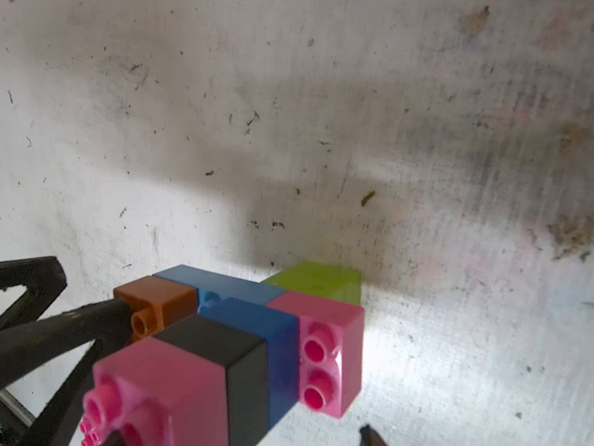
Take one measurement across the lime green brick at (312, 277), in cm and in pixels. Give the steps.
Actual size ~ 3.6 cm
Edges: (282, 271), (360, 288)
Apparent size = sqrt((360 - 282)**2 + (288 - 271)**2) = 80 px
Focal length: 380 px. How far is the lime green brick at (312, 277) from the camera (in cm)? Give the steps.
Distance = focal length * actual size / apparent size = 380 * 3.6 / 80 = 17.1 cm
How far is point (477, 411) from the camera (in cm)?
15.7
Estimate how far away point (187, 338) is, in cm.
12.2
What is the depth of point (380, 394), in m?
0.18
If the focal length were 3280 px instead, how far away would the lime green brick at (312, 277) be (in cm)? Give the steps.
Distance = focal length * actual size / apparent size = 3280 * 3.6 / 80 = 147.6 cm
